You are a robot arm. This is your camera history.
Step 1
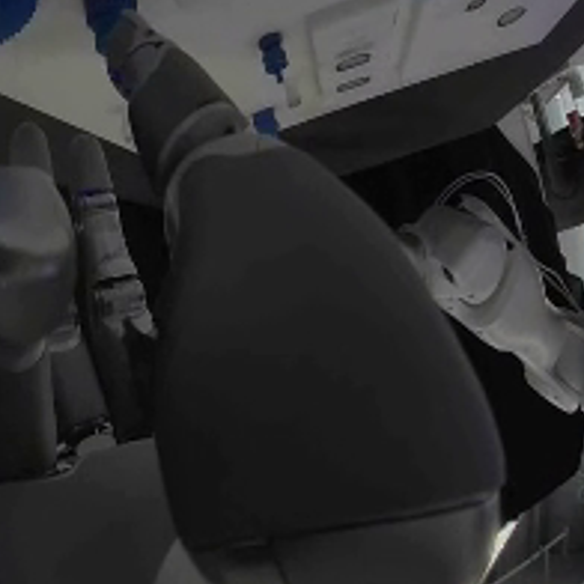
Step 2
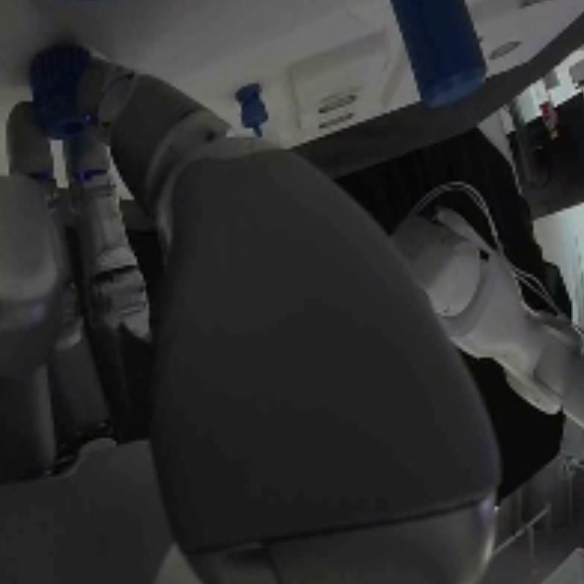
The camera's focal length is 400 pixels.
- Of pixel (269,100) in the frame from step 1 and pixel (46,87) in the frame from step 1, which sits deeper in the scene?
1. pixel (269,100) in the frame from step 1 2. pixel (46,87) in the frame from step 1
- 1. pixel (269,100) in the frame from step 1
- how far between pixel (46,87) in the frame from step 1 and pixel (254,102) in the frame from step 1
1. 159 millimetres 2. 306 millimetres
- 1. 159 millimetres
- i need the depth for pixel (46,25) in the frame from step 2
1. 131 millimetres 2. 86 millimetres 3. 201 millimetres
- 2. 86 millimetres
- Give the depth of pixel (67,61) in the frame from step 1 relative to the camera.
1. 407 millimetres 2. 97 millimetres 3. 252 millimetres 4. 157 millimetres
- 4. 157 millimetres
